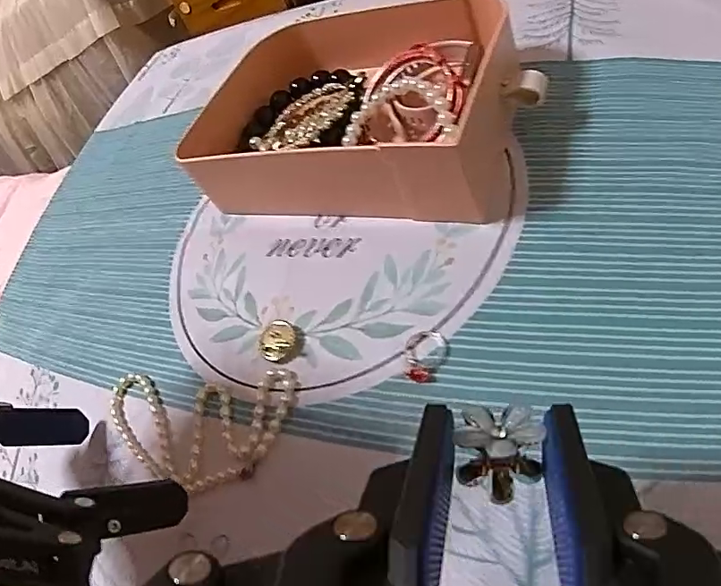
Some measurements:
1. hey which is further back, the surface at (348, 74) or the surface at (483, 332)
The surface at (348, 74).
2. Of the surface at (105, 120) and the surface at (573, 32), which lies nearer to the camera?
The surface at (573, 32).
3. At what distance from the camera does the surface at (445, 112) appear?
24.9 centimeters.
